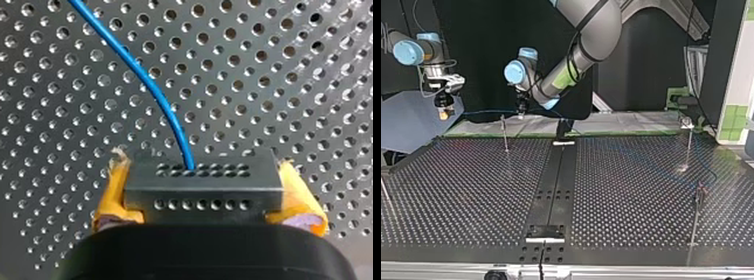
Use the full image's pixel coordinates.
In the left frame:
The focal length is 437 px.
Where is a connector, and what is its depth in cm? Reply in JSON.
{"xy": [204, 177], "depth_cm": 12.5}
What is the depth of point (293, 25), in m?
0.310
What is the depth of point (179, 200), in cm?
12.1
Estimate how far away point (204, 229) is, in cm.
9.2
